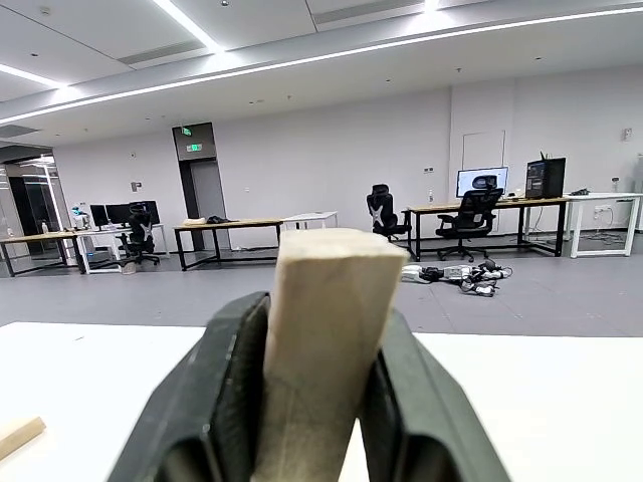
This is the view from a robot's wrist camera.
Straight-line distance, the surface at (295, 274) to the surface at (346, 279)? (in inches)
0.4 inches
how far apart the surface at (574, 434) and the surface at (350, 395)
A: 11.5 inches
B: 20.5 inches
A
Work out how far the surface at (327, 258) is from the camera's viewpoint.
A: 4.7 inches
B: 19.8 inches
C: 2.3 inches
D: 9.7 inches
C
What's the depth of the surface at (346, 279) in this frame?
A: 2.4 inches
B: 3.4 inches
A
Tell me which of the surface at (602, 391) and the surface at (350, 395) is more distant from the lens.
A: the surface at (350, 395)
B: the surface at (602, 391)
B
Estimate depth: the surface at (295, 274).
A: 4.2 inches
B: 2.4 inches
B
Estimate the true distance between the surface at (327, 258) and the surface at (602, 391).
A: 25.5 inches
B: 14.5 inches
B
